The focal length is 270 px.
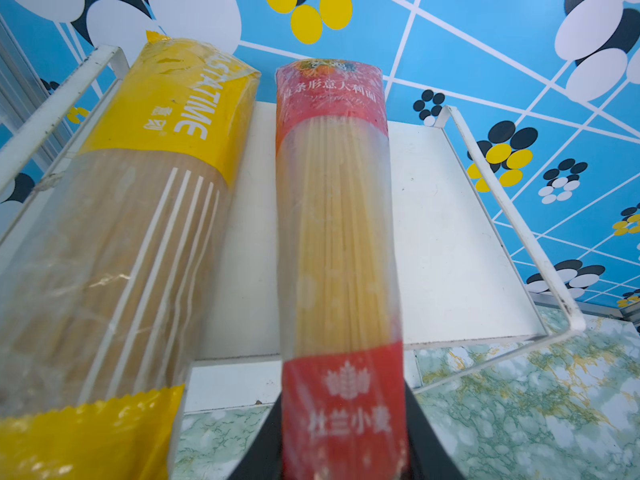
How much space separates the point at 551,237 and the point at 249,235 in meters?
0.57

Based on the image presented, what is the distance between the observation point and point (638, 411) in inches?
18.64

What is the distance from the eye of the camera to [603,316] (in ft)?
1.93

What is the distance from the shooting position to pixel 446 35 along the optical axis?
0.26 meters

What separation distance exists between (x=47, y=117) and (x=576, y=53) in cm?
45.1

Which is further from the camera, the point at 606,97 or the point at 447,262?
the point at 606,97

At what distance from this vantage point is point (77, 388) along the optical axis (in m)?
0.08

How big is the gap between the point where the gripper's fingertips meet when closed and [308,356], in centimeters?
4.1

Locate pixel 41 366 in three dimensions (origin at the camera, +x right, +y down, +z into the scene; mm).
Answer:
(-73, 31, 81)

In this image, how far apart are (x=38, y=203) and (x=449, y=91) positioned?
370mm

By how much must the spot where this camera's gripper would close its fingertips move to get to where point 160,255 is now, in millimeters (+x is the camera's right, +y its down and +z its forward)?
(-68, -40, 11)

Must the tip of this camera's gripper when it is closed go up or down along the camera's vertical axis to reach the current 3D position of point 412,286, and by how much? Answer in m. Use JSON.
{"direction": "up", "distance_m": 0.019}

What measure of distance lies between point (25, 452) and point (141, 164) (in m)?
0.10

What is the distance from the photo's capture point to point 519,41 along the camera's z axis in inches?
9.98

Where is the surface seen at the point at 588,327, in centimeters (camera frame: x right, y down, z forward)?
(60.0, 18.4, 55.7)

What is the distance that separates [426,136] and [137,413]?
269mm

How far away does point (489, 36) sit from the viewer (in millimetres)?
255

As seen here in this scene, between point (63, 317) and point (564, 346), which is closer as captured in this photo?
point (63, 317)

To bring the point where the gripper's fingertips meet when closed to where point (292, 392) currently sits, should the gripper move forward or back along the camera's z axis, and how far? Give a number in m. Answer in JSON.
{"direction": "back", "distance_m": 0.034}

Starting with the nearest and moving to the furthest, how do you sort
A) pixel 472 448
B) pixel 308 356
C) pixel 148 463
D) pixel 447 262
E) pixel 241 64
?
1. pixel 308 356
2. pixel 148 463
3. pixel 447 262
4. pixel 241 64
5. pixel 472 448

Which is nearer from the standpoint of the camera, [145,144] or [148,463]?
[148,463]

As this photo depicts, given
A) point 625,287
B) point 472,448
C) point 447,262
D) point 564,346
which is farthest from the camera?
point 625,287

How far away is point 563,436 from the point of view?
1.433 ft

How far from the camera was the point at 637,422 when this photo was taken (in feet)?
1.52

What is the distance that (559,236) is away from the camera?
0.47 metres

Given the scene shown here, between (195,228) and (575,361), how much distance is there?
0.73m

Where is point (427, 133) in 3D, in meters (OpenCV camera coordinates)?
(0.108, -0.100, 0.254)
